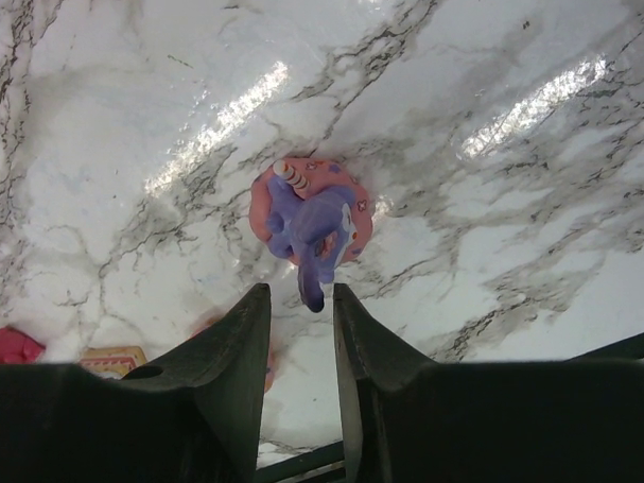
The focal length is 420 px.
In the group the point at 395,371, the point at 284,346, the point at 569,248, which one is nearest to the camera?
the point at 395,371

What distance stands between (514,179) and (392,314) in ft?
0.33

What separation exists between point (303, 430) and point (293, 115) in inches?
8.83

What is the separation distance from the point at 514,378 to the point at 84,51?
24.8cm

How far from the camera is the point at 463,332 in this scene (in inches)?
9.67

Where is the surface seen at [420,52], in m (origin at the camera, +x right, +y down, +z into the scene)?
(0.044, -0.084, 0.185)

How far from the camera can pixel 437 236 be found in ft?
0.73

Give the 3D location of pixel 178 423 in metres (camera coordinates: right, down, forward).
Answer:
(-0.018, 0.022, 0.051)

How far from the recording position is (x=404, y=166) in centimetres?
20.8

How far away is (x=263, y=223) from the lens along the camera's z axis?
7.93 inches

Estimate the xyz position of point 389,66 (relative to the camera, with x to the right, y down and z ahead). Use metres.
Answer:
(0.031, -0.080, 0.189)

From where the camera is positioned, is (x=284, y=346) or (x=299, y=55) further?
(x=284, y=346)

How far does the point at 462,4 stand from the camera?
17.4cm

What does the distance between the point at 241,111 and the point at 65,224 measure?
0.14 meters

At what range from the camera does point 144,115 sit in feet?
0.72

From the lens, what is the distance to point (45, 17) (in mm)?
205

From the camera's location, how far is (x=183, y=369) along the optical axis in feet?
0.25

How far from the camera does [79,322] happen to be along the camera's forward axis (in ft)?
0.97

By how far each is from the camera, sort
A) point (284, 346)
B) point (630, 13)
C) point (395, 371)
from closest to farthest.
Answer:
1. point (395, 371)
2. point (630, 13)
3. point (284, 346)

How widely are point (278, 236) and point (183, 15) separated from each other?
0.11 m

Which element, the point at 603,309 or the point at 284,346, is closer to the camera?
the point at 603,309

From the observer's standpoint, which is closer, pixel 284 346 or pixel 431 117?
pixel 431 117

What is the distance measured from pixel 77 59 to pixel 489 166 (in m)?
0.21
